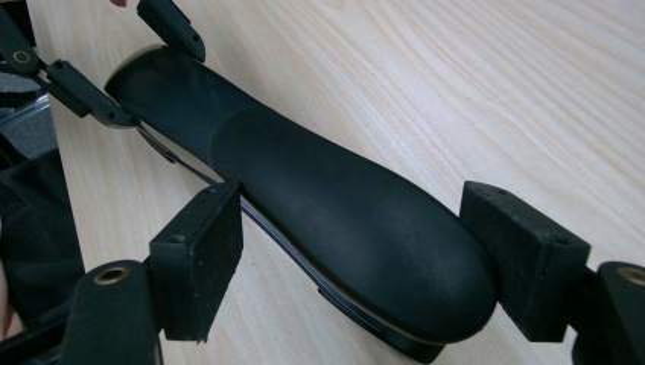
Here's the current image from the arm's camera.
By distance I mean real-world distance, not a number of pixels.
Q1. What distance is there between point x=501, y=101 and point x=148, y=283? No need to be exact.
A1. The distance is about 21 cm.

Q2. Who is nearer to the camera, point x=613, y=183 or point x=266, y=199?
A2. Point x=266, y=199 is closer to the camera.

Q3. From where the camera sits, does point x=501, y=101 lie nearer than point x=148, y=283? Yes or no?
A3. no

Q4. What's the depth of point x=487, y=29 in this frame? No need to be exact.
A4. Its depth is about 22 cm.

